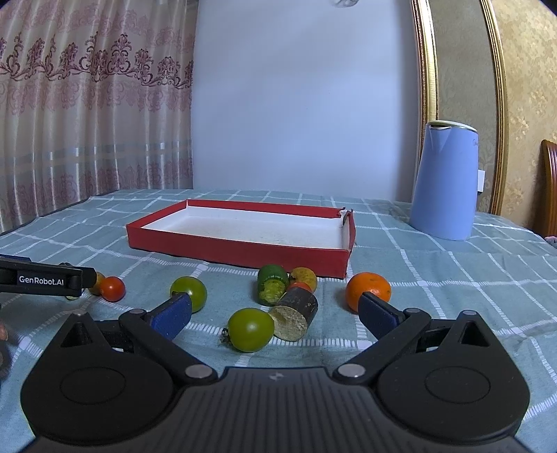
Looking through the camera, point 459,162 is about 0.38 metres away.
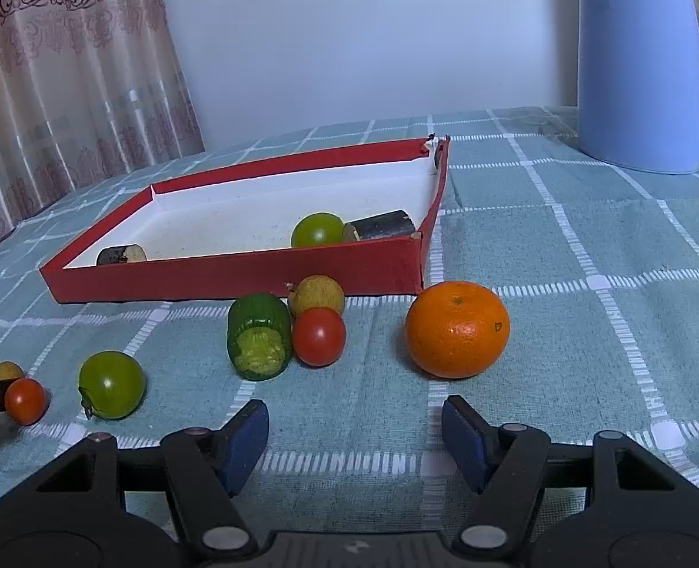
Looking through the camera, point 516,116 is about 0.55 metres away.
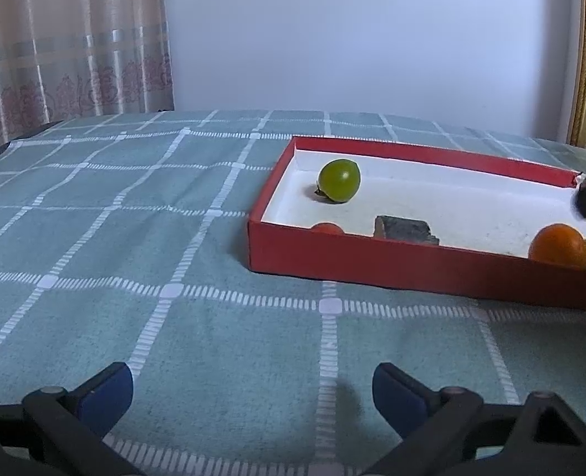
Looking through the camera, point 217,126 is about 0.54 metres away.
